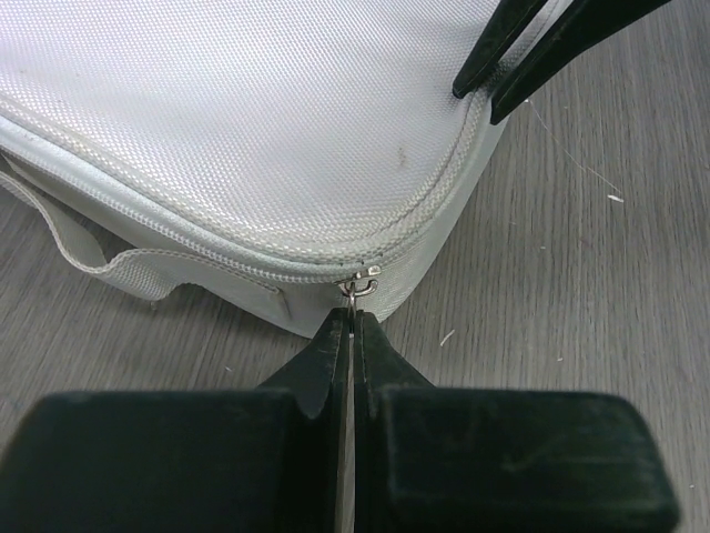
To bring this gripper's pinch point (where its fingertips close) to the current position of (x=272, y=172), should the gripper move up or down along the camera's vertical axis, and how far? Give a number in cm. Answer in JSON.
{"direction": "up", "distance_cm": 4.4}

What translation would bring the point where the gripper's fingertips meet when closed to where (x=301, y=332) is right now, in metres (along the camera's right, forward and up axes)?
(-0.021, 0.034, -0.010)

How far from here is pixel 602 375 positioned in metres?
0.192

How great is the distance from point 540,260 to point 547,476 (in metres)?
0.201

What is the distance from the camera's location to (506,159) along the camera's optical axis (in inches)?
9.44

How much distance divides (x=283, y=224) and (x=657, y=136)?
0.807ft

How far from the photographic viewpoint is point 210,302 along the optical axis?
7.95 inches

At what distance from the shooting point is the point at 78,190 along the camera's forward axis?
0.405 feet

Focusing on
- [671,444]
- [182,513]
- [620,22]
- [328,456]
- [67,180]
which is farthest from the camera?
[671,444]

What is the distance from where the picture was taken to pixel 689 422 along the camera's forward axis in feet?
0.604

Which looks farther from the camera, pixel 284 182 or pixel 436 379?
pixel 436 379

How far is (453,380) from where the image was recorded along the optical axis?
0.623 feet

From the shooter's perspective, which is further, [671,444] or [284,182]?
[671,444]

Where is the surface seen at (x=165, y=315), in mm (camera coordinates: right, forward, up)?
(-87, 199, -22)

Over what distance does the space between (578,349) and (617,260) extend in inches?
2.12

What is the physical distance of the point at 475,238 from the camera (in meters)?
0.219

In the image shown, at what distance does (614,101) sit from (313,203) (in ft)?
0.772

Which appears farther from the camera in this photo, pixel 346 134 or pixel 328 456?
pixel 346 134

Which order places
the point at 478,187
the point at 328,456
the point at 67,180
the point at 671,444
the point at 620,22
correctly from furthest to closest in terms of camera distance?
the point at 478,187, the point at 671,444, the point at 67,180, the point at 620,22, the point at 328,456

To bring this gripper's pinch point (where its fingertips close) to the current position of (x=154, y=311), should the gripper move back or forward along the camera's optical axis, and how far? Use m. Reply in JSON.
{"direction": "forward", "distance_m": 0.050}

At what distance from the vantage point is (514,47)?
133 mm

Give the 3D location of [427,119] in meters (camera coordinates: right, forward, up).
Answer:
(0.023, 0.135, 0.047)

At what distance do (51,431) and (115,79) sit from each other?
0.449 feet

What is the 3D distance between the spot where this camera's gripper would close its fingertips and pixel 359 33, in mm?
101

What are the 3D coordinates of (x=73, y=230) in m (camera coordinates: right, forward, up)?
(-0.106, 0.162, 0.014)

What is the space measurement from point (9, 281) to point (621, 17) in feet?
0.841

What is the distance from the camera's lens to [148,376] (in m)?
0.187
